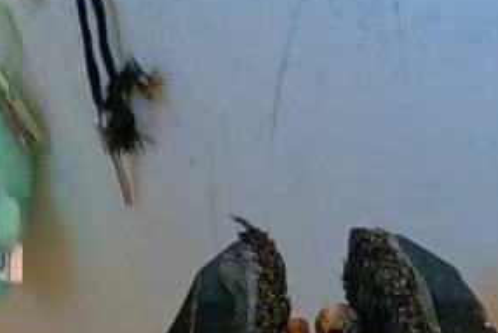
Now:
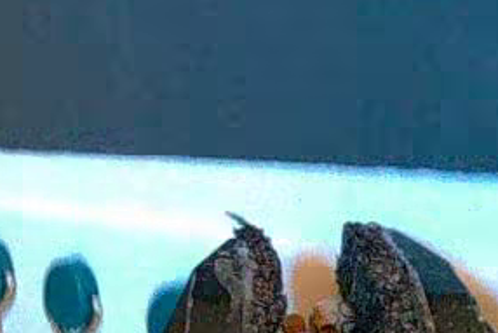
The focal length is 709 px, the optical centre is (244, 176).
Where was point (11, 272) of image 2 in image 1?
out of view
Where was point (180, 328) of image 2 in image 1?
on the gripper
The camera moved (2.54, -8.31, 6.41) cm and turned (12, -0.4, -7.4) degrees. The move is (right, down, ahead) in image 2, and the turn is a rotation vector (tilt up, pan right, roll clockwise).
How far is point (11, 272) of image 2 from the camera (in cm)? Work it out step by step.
Match in image 1: out of view, so can't triangulate
Estimated depth ≈ 19.9 cm
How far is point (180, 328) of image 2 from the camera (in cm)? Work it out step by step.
Match in image 1: it moves with the camera, so can't triangulate
Estimated depth ≈ 8.7 cm
